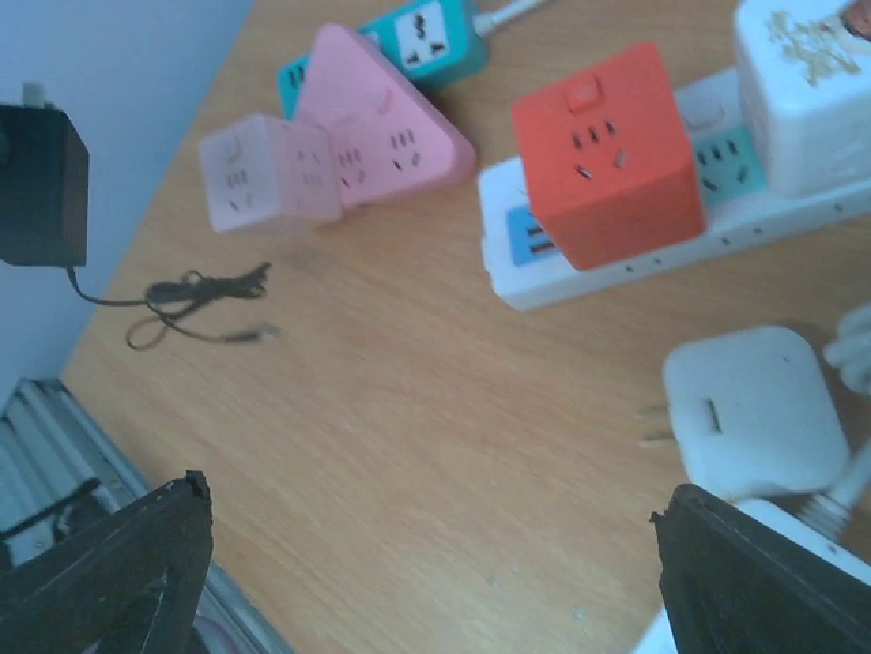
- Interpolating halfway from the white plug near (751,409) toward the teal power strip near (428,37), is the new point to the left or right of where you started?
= left
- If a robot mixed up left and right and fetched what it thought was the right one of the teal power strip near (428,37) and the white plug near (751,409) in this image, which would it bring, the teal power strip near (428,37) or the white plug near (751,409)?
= the teal power strip
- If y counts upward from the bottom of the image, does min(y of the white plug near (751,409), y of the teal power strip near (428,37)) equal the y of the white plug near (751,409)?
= yes
